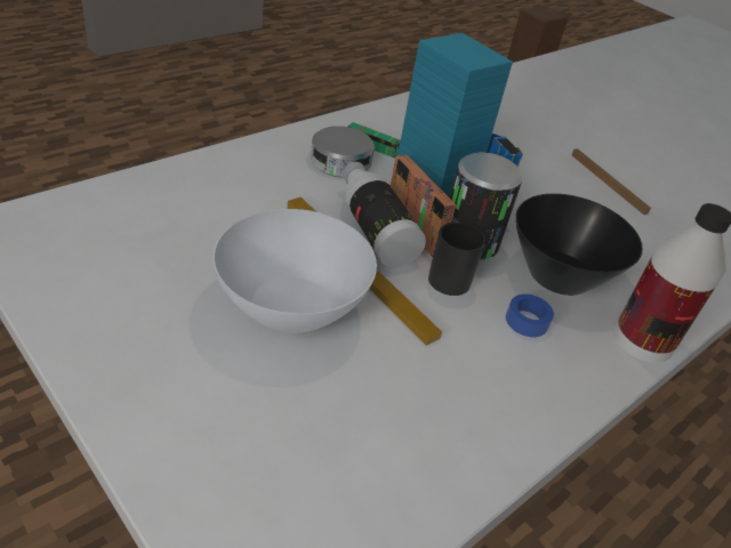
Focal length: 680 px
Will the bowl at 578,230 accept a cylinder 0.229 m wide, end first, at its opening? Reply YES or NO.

NO

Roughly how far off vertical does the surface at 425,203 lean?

0 degrees

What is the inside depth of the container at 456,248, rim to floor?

0.060 m

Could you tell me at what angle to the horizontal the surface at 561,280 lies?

61 degrees

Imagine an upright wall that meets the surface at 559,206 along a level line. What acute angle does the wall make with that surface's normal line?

66 degrees

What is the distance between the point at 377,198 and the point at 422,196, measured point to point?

0.053 m

